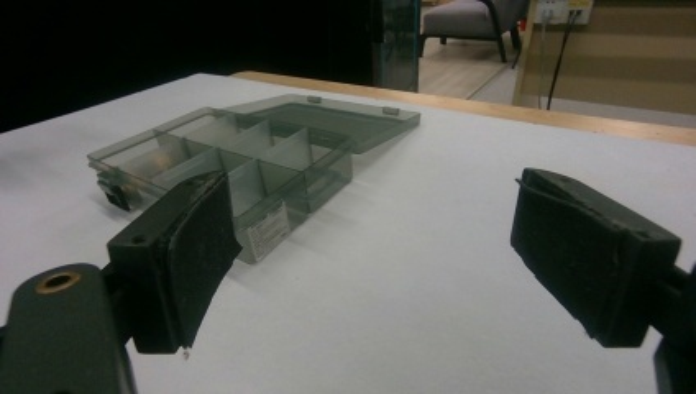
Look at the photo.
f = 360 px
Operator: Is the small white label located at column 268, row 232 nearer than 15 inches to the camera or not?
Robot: Yes
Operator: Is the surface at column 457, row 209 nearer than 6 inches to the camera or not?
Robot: No
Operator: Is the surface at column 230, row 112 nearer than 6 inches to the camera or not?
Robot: No
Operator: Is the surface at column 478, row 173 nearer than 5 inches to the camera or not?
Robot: No
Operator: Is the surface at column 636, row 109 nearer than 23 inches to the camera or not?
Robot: No
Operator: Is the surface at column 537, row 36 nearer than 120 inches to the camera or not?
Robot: Yes
